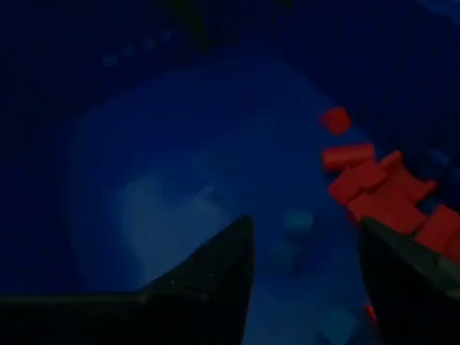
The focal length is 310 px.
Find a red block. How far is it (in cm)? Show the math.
Position in the image: (334, 119)
Endpoints: (327, 110), (346, 129)
Size in the image = √((346 - 327)² + (129 - 110)²) = 27 px
Physical size ≈ 3.8 cm
Depth = focal length · physical size / size in the image = 310 · 3.8 / 27 = 43.6 cm
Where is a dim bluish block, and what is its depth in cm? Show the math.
Position in the image: (433, 168)
Endpoints: (424, 159), (444, 174)
Size in the image = √((444 - 424)² + (174 - 159)²) = 25 px
Physical size ≈ 2.6 cm
Depth = focal length · physical size / size in the image = 310 · 2.6 / 25 = 32.2 cm
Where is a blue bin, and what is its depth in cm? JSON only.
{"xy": [143, 135], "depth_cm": 45.5}
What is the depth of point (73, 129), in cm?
45.5
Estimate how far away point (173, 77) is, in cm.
50.0
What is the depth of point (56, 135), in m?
0.450
